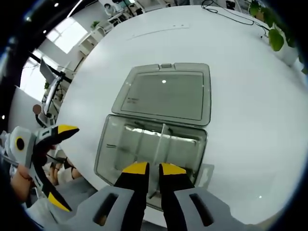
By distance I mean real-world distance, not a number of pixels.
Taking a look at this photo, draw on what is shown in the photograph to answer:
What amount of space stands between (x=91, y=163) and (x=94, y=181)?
0.165 feet

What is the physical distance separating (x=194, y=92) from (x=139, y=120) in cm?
9.7

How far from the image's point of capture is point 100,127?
237mm

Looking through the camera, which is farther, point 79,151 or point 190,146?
point 79,151

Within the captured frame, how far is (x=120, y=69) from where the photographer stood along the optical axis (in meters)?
0.29

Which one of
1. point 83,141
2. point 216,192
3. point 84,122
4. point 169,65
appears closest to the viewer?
point 216,192

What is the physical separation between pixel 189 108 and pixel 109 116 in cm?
13.4

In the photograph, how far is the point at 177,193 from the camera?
0.06 metres

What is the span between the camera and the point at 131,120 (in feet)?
0.56

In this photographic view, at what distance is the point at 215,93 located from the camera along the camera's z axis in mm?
158

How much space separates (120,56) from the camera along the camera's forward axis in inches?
12.62

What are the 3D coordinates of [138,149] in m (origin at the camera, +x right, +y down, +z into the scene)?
(-0.029, 0.058, 0.177)

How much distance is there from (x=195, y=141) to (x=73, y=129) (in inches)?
8.37

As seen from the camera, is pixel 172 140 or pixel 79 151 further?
pixel 79 151

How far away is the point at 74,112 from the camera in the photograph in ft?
1.08

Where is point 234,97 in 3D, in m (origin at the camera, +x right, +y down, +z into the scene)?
(0.146, -0.038, 0.141)

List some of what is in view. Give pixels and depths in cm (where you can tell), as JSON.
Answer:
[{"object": "lid", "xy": [163, 91], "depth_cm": 17.1}, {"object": "thin clear divider", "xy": [161, 139]}, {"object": "open box", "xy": [103, 155], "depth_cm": 16.1}]

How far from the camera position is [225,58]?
168 millimetres
